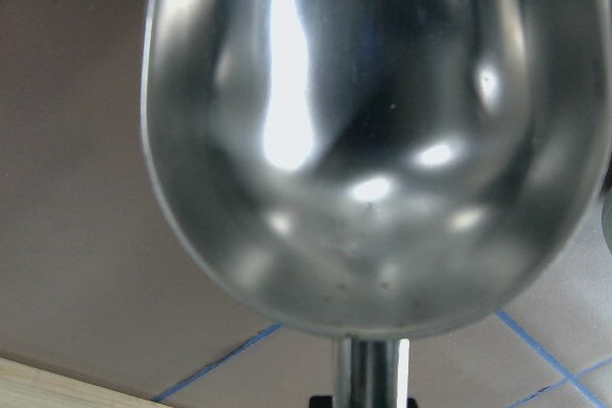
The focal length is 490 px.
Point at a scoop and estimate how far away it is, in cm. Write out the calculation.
Position in the image: (378, 90)
Edge pixels: (149, 163), (605, 163)
Size in the image = 605 - 149 = 456 px
Actual size ≈ 13.5 cm
Depth = focal length * actual size / size in the image = 490 * 13.5 / 456 = 14.5 cm
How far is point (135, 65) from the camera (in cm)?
28.6
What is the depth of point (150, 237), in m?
0.372
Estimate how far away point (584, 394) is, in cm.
69.0
